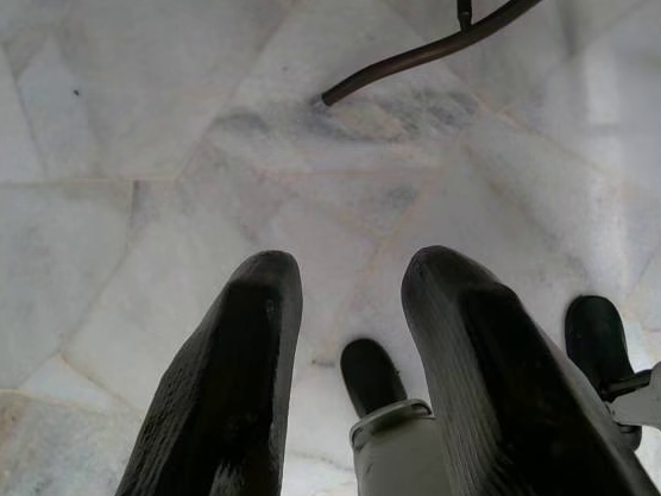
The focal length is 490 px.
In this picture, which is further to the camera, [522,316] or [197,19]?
[197,19]

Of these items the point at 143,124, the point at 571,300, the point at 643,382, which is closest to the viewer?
the point at 643,382

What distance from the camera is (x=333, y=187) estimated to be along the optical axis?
27.99 inches

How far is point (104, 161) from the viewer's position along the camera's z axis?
0.756m

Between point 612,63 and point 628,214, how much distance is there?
0.728ft

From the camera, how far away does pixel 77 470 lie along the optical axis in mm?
702

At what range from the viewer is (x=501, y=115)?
2.307 feet

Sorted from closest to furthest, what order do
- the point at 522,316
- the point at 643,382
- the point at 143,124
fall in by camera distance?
the point at 522,316
the point at 643,382
the point at 143,124

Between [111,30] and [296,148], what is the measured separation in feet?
1.327

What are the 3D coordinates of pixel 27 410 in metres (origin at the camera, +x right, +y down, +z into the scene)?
(-0.453, 0.244, 0.719)

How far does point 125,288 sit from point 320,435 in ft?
1.175

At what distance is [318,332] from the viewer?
2.254ft

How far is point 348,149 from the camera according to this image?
2.350ft

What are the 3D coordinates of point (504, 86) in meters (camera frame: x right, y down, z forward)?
(0.254, -0.237, 0.708)

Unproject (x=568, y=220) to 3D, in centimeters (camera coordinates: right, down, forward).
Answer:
(33.1, -3.8, 68.0)

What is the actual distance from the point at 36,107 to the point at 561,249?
857 mm

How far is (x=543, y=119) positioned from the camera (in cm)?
69.8

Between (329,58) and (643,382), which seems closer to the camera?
(643,382)

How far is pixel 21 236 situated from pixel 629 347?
906 millimetres

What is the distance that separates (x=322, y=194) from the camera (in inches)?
28.00

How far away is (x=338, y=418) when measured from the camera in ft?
2.201

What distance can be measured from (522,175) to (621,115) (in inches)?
6.50

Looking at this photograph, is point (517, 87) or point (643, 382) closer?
point (643, 382)
